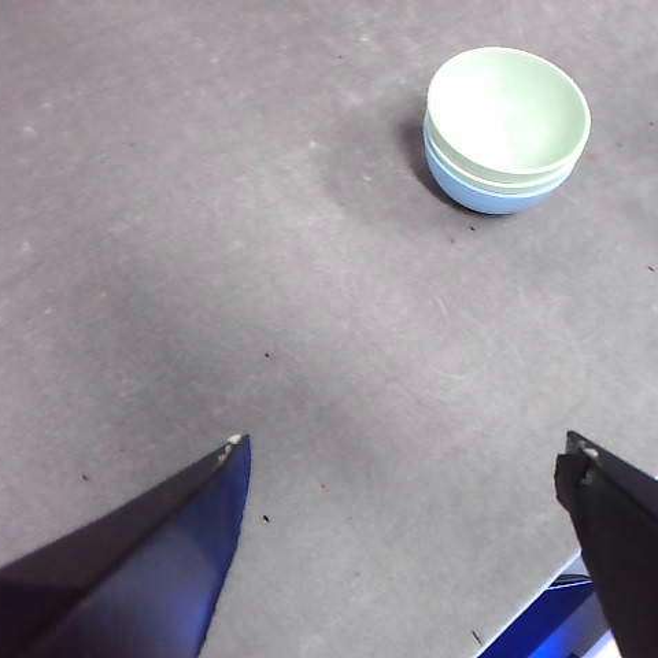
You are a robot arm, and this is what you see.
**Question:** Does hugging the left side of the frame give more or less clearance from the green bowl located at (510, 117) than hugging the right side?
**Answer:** More

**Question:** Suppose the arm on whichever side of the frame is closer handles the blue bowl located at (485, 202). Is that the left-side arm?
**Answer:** No

